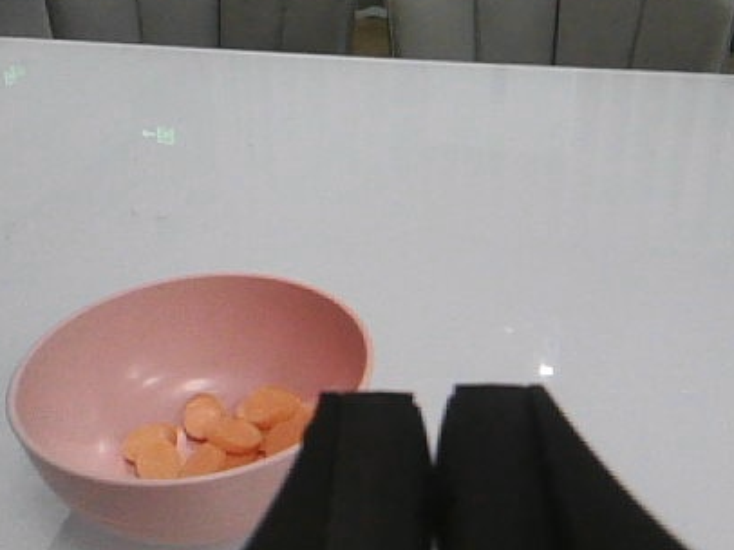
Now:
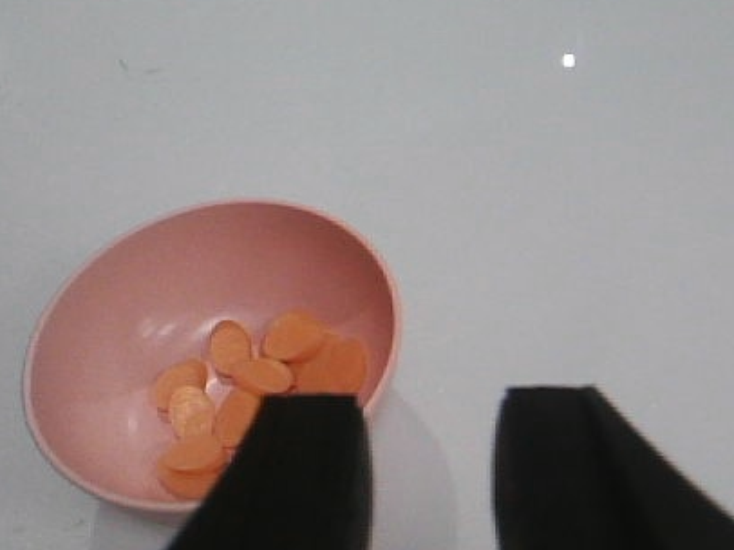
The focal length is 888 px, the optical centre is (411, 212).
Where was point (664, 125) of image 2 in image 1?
[625, 281]
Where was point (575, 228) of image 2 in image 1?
[542, 349]
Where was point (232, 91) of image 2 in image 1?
[232, 234]
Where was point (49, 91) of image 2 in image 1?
[64, 225]
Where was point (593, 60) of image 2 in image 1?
[562, 232]
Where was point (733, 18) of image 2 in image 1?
[686, 212]
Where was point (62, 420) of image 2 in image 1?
[36, 437]
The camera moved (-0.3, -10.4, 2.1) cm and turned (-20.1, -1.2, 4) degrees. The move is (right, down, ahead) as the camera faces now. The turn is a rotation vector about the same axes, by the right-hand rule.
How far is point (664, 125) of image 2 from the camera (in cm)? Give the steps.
In image 1: (625, 281)
Lens distortion: small
With the camera's turn undone = (625, 281) rotated by (20.1, 1.2, -4) degrees = (647, -54)
Disparity in y = -54 - 125 = -179 px
Pixels from centre = -54 - 212 = -266 px
Depth = (focal length * move down - pixels from centre * move ahead) / disparity = (888 * (-10.4) - (-266) * 2.1) / (-179) = (-9235.2 - (-558.6)) / (-179) = -8676.6 / (-179) = 48.5 cm
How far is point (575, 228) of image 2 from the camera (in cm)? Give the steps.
In image 1: (542, 349)
Lens distortion: small
With the camera's turn undone = (542, 349) rotated by (20.1, 1.2, -4) degrees = (561, 24)
Disparity in y = 24 - 228 = -204 px
Pixels from centre = 24 - 212 = -188 px
Depth = (focal length * move down - pixels from centre * move ahead) / disparity = (888 * (-10.4) - (-188) * 2.1) / (-204) = (-9235.2 - (-394.8)) / (-204) = -8840.4 / (-204) = 43.3 cm
